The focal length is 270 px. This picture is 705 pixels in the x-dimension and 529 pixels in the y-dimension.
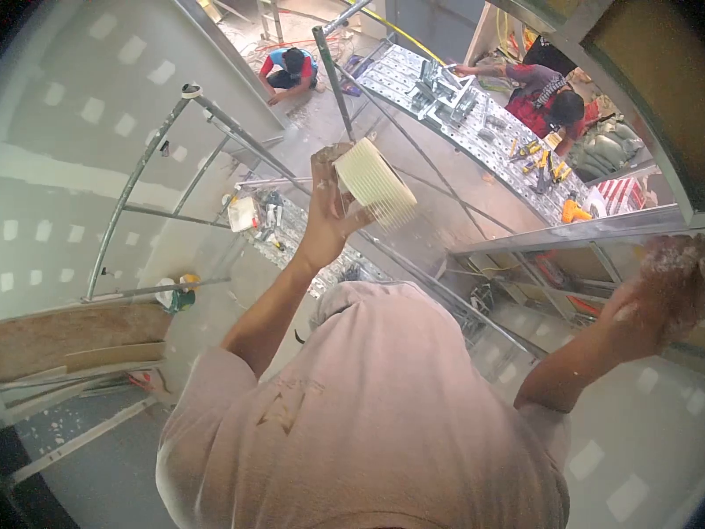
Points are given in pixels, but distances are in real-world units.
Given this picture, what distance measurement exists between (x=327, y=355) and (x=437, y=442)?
0.17m

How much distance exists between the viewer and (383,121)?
2191 mm

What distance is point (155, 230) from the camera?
1872 mm

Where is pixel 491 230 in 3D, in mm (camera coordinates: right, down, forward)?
(1089, -270, 1916)

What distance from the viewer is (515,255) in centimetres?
112.7

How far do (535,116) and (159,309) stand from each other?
352.3cm

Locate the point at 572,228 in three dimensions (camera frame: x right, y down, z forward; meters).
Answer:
(0.918, -0.159, 0.847)

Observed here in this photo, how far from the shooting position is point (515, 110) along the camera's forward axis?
3.941 ft

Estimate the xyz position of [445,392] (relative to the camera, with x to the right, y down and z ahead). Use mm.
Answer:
(103, 142, 265)

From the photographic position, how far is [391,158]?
2.23 meters

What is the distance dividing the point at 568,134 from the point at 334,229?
1.66m

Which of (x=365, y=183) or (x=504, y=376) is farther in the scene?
(x=504, y=376)

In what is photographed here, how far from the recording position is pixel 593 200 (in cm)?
95.7

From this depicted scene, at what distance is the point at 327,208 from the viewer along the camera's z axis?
13.10 inches

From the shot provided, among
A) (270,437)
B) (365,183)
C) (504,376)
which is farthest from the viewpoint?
(504,376)

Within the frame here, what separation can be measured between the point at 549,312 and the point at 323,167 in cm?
139.2

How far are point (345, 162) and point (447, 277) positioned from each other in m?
2.15

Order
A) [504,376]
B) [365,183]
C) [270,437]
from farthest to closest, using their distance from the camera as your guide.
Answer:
[504,376], [365,183], [270,437]

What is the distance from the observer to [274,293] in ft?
1.23

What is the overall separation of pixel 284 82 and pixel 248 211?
1.49 m

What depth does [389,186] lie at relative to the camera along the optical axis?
0.30m
